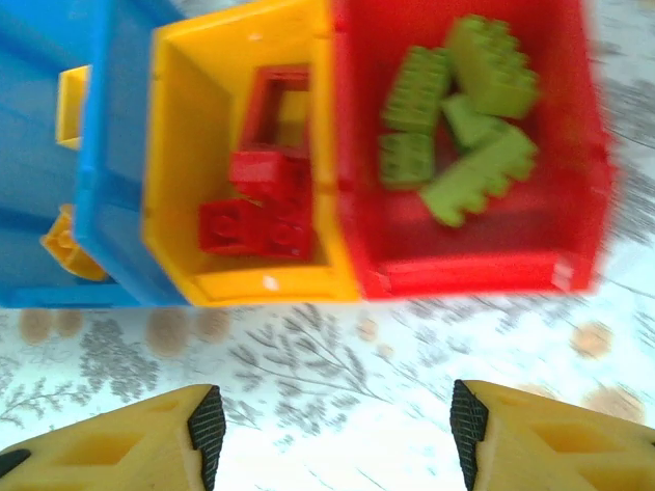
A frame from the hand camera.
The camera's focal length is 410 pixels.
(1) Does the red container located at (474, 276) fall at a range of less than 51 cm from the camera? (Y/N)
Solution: Y
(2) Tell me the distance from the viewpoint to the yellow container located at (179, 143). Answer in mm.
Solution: The depth is 264 mm.
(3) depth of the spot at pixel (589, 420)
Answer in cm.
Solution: 7 cm.
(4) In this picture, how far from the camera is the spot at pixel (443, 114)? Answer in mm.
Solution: Maybe 251 mm.
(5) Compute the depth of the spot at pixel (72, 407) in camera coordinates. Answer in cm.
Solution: Depth: 34 cm.
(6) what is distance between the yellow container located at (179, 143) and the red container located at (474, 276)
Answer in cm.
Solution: That's roughly 20 cm.
